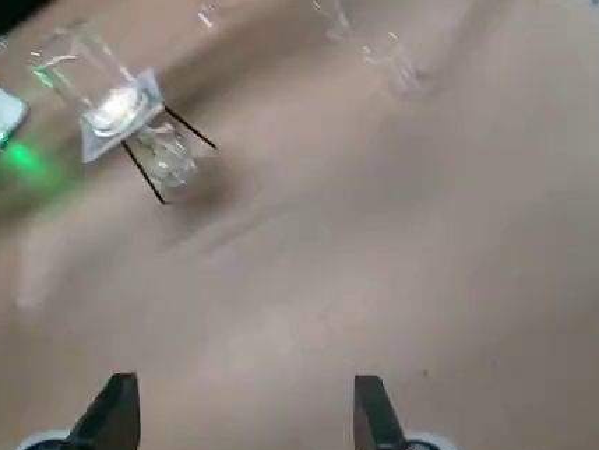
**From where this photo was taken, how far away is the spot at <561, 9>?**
64.0 cm

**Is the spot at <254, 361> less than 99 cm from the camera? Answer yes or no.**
yes

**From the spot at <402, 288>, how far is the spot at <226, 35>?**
66.4 cm

